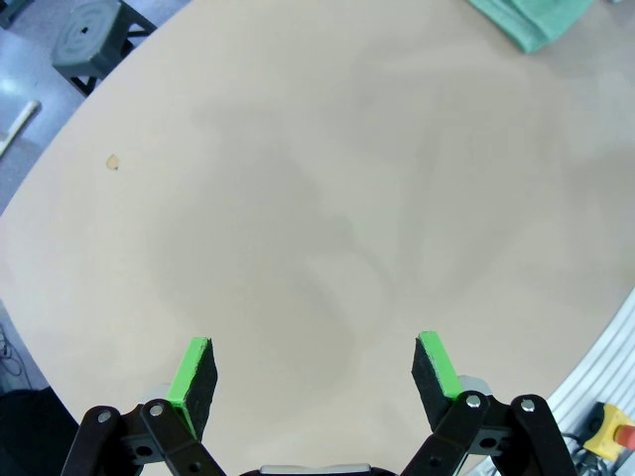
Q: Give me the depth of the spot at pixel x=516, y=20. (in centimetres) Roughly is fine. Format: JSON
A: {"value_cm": 32}
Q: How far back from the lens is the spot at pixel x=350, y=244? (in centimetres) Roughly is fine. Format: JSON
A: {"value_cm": 32}
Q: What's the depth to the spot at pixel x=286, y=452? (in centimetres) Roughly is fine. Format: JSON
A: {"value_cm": 31}
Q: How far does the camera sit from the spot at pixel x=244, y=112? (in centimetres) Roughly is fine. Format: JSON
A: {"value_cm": 33}
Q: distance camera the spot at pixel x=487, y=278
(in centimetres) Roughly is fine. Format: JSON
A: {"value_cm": 31}
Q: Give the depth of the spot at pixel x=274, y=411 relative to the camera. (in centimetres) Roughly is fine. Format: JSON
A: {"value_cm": 32}
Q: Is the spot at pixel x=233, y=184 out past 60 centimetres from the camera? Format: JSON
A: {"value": false}
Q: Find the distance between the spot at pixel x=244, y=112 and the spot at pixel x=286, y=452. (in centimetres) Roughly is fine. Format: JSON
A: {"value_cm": 33}
